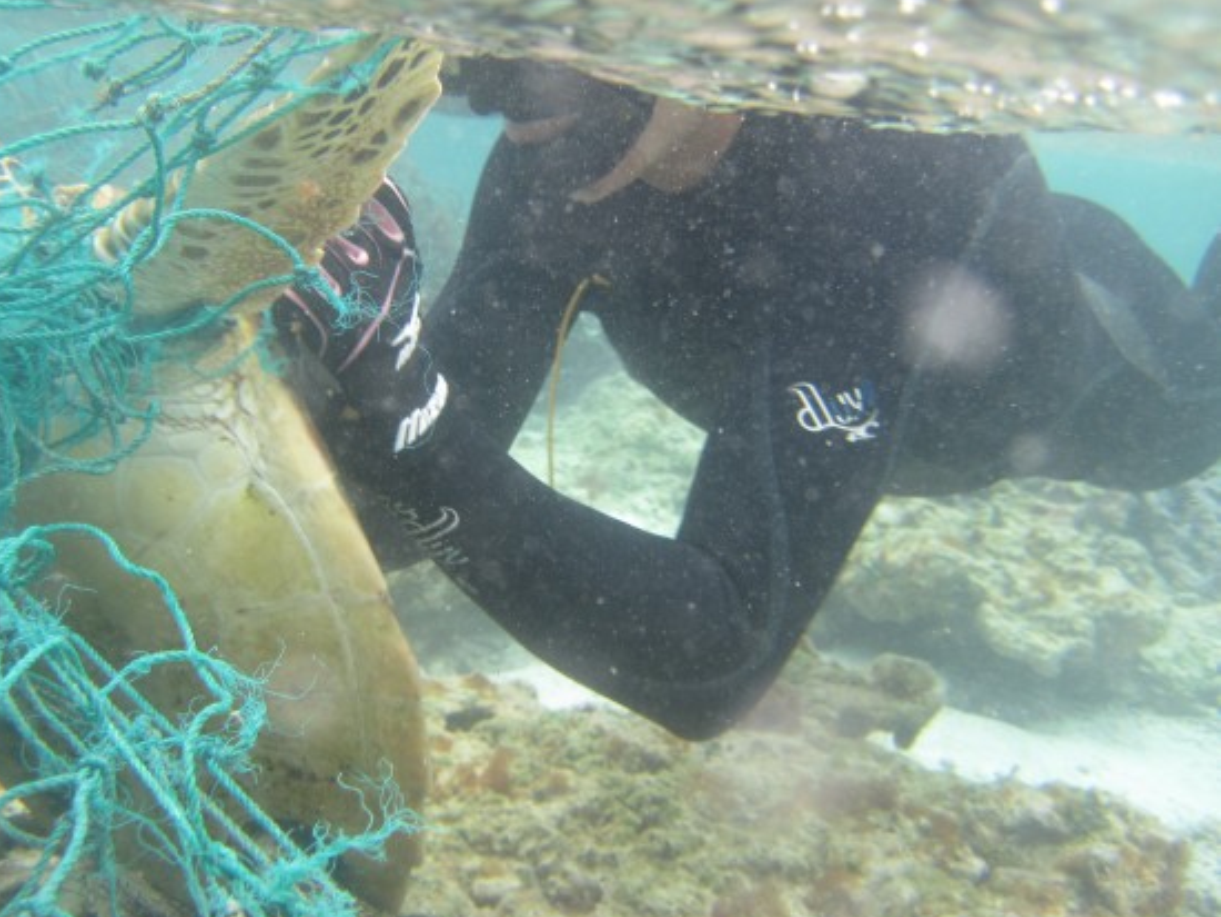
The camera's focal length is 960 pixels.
the point at <309, 207> further from lens than the diver's glove
No
How far apart are the turtle shell at <254, 596> and the diver's glove at <367, 334> in real space, point to point?
Approx. 0.214 m
Between the point at <687, 134> and the turtle shell, which is nearer the lens?
The turtle shell
How far does the point at <687, 134> sit from the point at <311, 127>?
Approx. 0.390 m
From where this photo was taken, how far away is the point at <311, 127>?
Approx. 0.575 m
Where along the depth axis is the point at <256, 442>, counting from the camera?
Approx. 0.728 m
